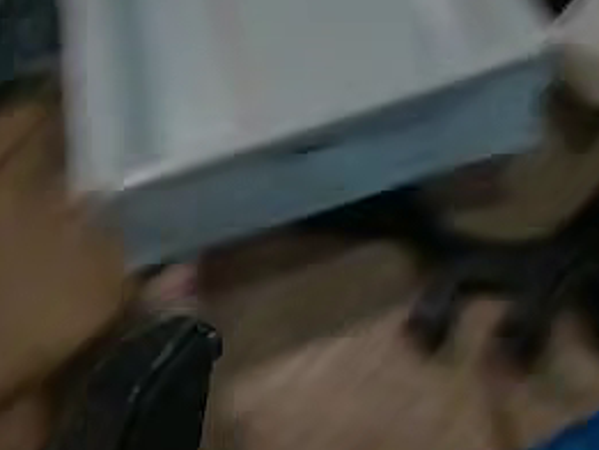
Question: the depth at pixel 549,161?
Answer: about 222 millimeters

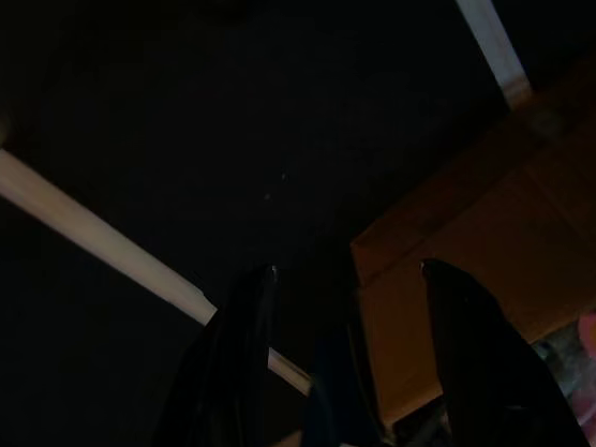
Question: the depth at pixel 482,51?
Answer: about 505 millimeters

